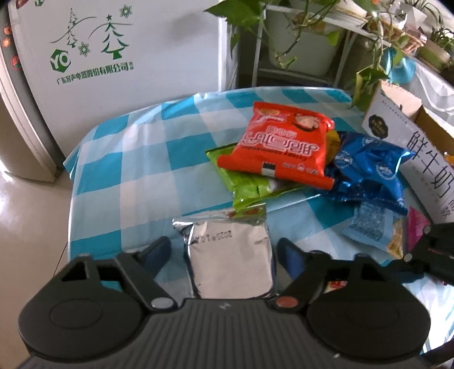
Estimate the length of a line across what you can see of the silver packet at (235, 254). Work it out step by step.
Real size ≈ 5.2 cm
Edge pixels: (187, 262), (272, 248)
Apparent size = sqrt((272 - 187)^2 + (262 - 248)^2) = 86 px
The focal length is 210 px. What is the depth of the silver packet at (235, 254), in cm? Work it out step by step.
Depth = focal length * real size / apparent size = 210 * 5.2 / 86 = 12.7 cm
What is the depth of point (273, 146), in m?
0.173
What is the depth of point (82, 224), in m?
0.168
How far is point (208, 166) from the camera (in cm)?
21.4
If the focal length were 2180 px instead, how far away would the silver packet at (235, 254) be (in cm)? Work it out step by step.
Depth = focal length * real size / apparent size = 2180 * 5.2 / 86 = 131.8 cm
